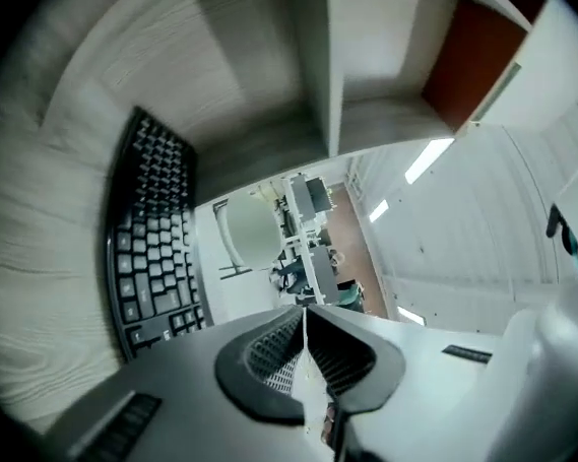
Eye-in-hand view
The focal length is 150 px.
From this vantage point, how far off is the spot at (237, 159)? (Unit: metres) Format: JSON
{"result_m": 0.28}
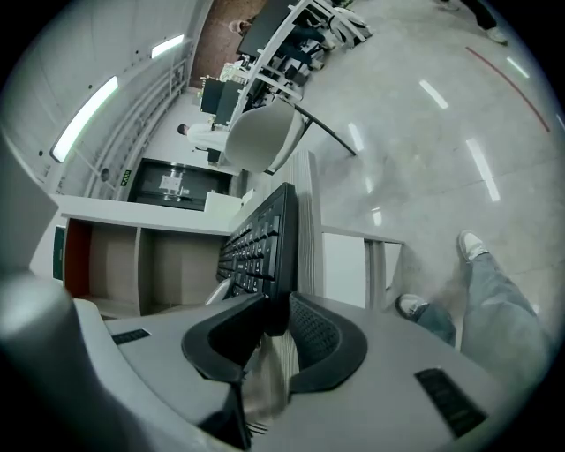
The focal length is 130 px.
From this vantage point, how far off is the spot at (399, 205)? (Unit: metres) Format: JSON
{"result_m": 0.59}
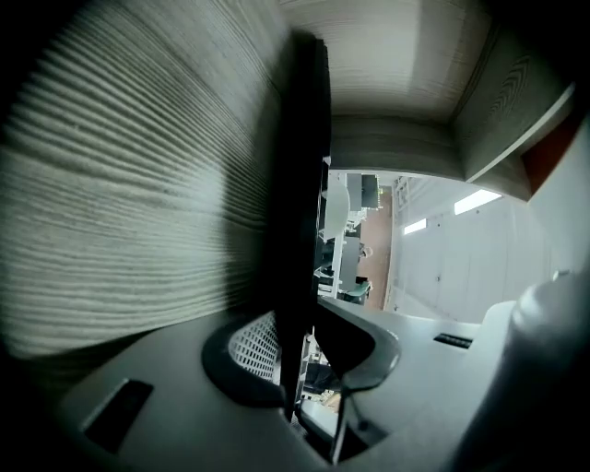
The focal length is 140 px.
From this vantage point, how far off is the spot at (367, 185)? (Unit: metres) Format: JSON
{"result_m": 2.00}
